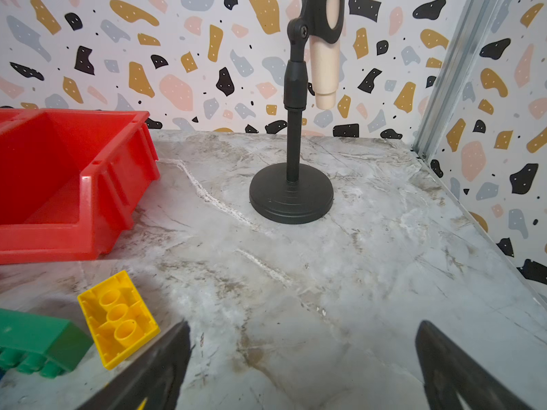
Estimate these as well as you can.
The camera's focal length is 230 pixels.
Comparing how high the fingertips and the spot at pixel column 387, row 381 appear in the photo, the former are higher.
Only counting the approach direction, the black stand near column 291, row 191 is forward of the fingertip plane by 20.7 cm.
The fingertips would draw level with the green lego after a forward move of 3.0 cm.
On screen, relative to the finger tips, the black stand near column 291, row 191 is higher.
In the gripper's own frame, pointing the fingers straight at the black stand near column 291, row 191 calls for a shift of 1.2 cm to the left and 3.3 cm down.
